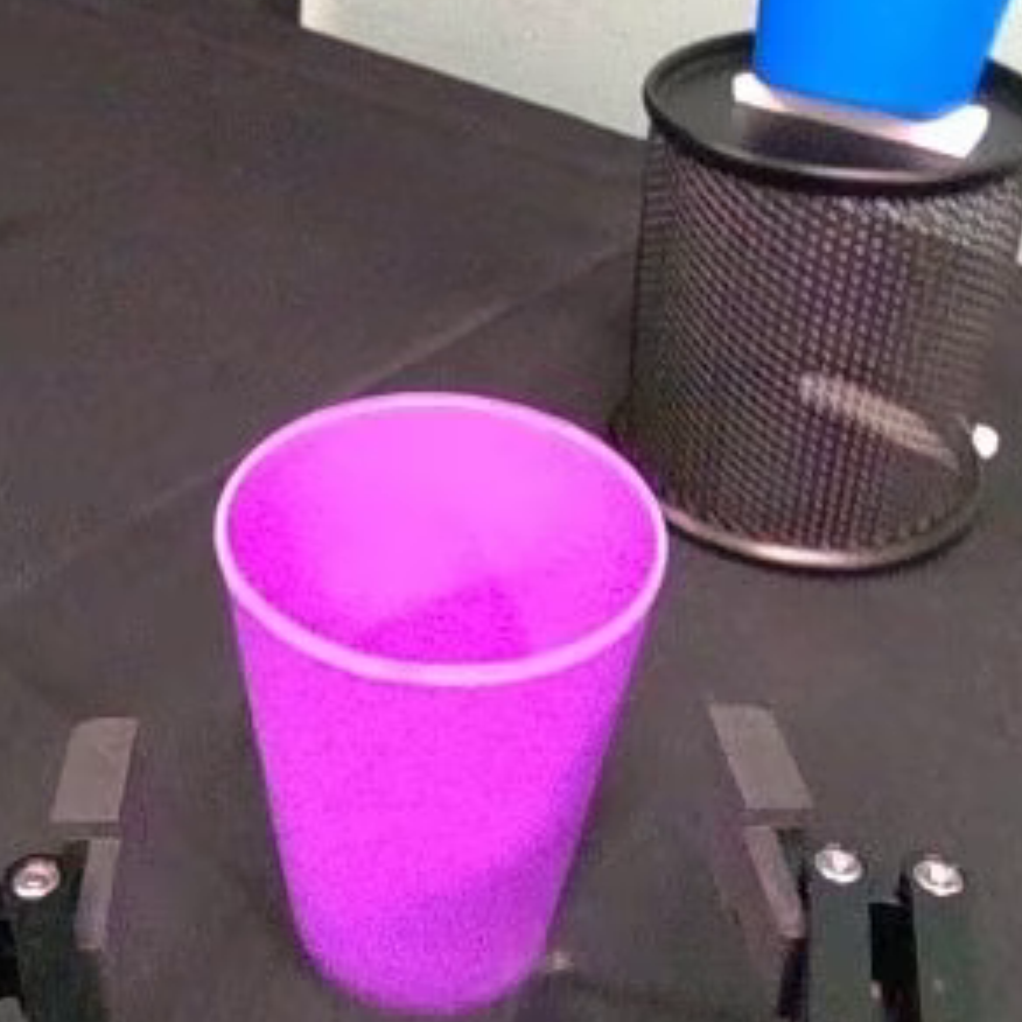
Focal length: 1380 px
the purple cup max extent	92mm
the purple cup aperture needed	52mm
